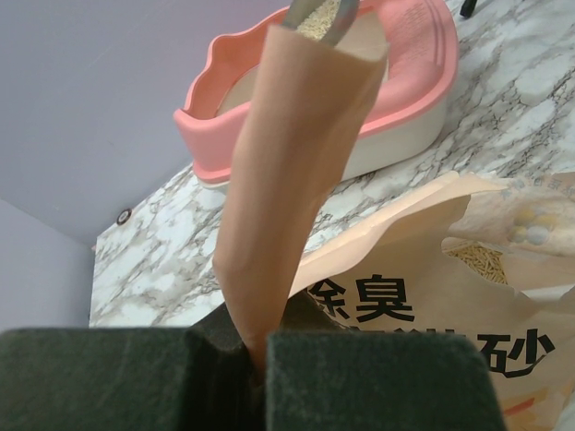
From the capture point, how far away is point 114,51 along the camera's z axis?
0.59m

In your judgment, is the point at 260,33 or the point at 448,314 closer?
the point at 448,314

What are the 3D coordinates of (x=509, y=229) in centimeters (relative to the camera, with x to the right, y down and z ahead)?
(10.1, 0.6, 16.1)

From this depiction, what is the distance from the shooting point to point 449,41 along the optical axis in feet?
1.26

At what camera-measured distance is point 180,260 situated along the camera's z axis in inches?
22.29

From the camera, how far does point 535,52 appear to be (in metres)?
0.43

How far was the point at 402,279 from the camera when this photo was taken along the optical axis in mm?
129

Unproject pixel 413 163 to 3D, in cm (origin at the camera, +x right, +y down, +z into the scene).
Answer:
(15.2, -6.2, 43.2)

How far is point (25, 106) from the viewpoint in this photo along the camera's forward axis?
59.7cm

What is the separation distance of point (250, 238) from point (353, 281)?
0.07 metres

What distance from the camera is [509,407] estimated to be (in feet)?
0.53

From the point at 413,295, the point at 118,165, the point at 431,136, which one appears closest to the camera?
the point at 413,295

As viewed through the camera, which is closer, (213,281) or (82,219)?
(213,281)

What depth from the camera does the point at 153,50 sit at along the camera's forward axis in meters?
0.61

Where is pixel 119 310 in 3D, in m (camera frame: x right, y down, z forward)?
(-0.268, 0.152, 0.575)

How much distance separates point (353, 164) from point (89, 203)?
0.57 m

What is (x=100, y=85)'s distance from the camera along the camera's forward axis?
2.019ft

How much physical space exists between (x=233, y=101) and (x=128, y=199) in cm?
31.7

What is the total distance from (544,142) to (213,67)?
456 mm

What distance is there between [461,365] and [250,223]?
4.1 centimetres

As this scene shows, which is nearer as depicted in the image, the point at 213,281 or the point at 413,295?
the point at 413,295

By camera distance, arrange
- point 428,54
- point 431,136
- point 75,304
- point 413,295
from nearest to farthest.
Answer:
1. point 413,295
2. point 428,54
3. point 431,136
4. point 75,304

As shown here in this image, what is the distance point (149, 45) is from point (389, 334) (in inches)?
26.94
